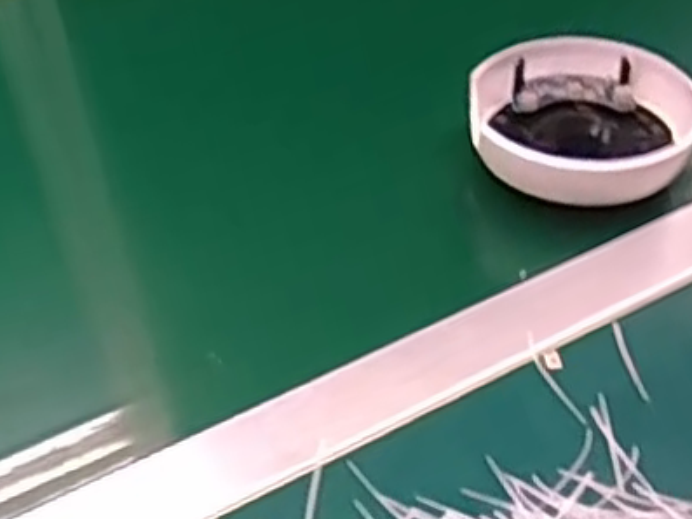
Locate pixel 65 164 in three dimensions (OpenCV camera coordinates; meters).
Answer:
(-0.219, -0.073, 0.881)

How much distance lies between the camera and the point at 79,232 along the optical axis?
90.6cm

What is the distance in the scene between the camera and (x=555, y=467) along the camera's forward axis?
40.3 centimetres

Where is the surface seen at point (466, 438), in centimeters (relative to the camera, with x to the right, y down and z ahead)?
(4.8, 7.2, 42.2)

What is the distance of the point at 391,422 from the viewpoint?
0.431 metres

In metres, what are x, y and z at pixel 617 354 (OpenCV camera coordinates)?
(0.117, 0.040, 0.448)

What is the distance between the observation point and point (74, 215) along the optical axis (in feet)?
2.949

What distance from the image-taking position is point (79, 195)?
35.17 inches

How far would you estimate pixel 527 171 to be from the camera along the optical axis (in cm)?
52.0

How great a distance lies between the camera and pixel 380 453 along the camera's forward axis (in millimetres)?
416

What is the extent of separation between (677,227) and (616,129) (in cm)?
6.0

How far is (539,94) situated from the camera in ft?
1.857

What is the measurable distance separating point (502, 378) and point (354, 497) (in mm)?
88

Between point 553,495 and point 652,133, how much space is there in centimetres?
24.4

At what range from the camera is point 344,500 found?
0.397 metres
